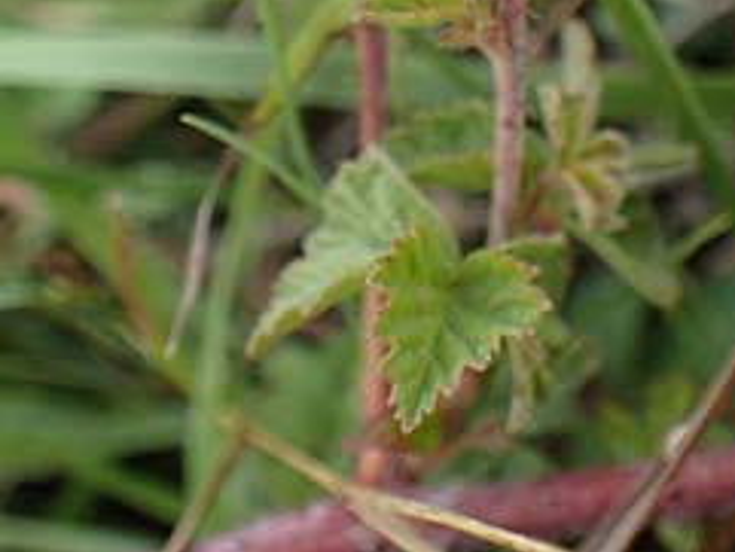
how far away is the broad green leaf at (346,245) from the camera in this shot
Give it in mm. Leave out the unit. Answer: 212
